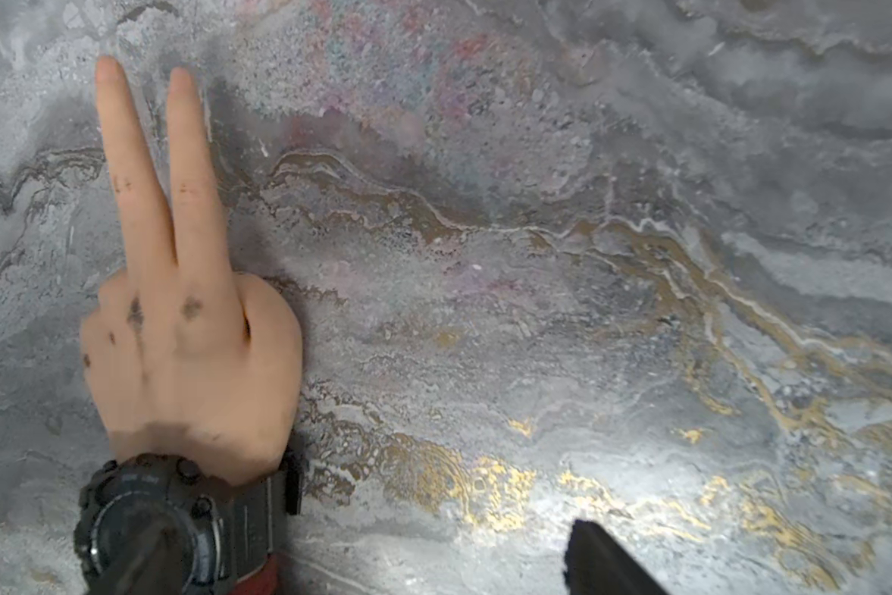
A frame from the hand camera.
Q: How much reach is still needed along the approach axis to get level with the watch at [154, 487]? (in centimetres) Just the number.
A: 6.8
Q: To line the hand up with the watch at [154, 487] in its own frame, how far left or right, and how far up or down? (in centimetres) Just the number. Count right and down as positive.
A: -8.2, 6.1
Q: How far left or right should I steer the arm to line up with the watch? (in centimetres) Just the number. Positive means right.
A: -8.2
